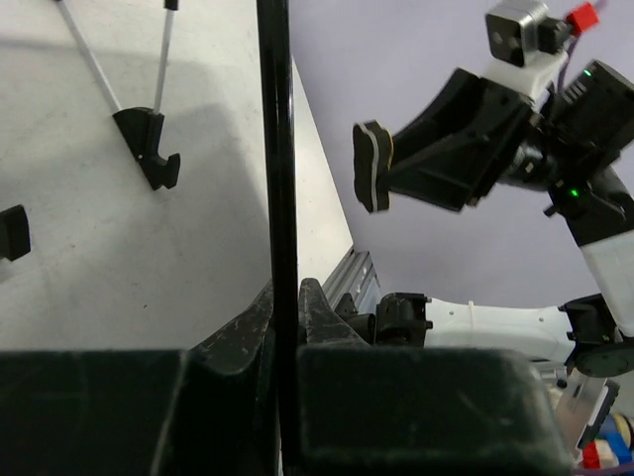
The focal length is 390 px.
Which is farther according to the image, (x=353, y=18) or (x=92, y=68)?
(x=353, y=18)

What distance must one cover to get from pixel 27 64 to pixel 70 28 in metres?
0.060

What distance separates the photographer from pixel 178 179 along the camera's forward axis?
382mm

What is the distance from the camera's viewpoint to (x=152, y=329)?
0.314 meters

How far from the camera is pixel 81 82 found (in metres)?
0.304

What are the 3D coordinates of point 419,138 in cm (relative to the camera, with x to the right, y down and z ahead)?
(9.5, -8.9, 33.6)

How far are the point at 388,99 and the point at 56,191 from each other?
642 mm

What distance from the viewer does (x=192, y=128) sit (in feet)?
1.372

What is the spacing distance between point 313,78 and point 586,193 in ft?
1.878

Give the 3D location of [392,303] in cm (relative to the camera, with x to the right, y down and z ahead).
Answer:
(12.6, 9.4, 58.7)

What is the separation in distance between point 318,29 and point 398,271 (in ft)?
1.745

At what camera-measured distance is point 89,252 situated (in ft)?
0.916

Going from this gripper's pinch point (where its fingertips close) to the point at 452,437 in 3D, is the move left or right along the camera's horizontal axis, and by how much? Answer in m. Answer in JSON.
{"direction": "right", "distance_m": 0.016}

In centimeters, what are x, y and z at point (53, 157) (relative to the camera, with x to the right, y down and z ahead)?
(-18.0, -5.9, 27.0)

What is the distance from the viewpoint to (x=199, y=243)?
1.281 feet

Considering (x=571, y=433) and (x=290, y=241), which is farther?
(x=571, y=433)

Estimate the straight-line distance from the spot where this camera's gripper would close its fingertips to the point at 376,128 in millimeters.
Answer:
187

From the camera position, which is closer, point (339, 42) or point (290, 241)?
point (290, 241)

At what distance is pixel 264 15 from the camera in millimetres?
72

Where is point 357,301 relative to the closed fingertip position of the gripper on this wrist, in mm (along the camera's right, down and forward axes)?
(99, 102, 616)

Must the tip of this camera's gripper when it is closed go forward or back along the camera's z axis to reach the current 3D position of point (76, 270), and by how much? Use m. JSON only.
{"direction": "forward", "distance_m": 0.118}

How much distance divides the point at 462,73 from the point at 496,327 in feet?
1.175

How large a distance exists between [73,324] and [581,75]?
442 millimetres

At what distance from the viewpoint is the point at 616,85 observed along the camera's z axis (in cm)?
30.9

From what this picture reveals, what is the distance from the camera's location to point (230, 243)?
43.7 centimetres

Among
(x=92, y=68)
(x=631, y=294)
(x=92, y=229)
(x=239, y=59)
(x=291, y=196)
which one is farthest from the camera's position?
(x=239, y=59)

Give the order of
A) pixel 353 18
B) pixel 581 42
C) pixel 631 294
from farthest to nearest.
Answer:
pixel 353 18
pixel 581 42
pixel 631 294
